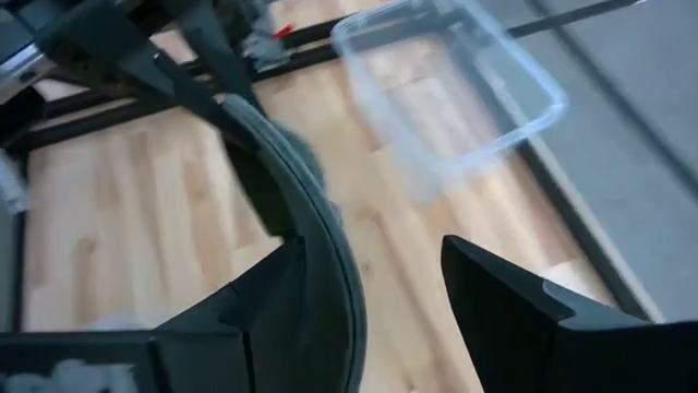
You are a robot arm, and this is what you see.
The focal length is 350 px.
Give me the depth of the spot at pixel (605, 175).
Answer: 56.1 in
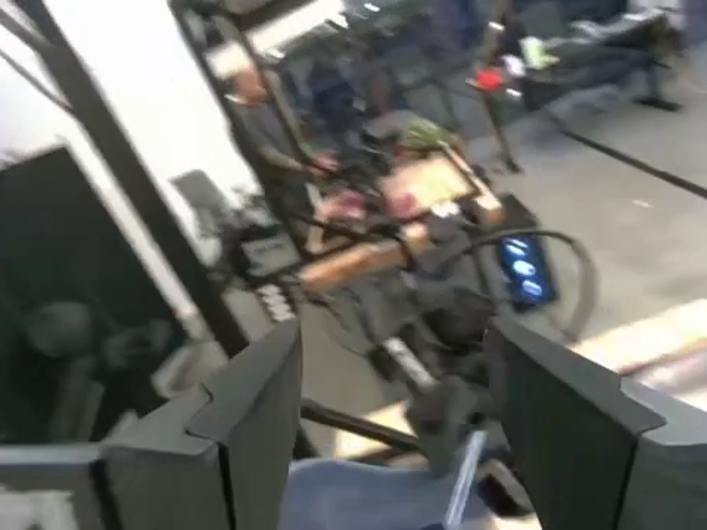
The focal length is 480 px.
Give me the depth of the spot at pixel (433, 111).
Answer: 178.7 in
